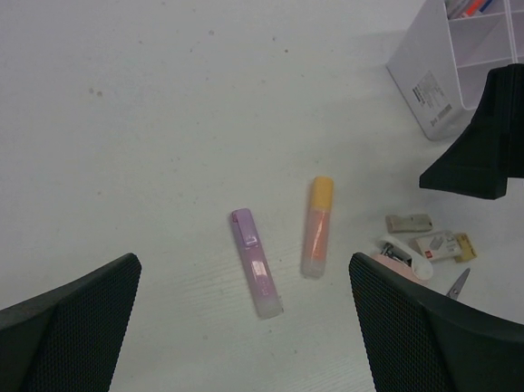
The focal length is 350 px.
The side-to-side move that centers the gripper on the orange highlighter at (x=323, y=186) is eight centimetres to the right.
The separation between the fingertips and the white organiser box at (x=441, y=62) measures forty-three centimetres.
With the gripper as reference, the lilac highlighter at (x=266, y=301) sits to the right.
Counting only the direction the gripper points, the orange highlighter at (x=323, y=186) is ahead of the jaw tips by twenty-two centimetres.
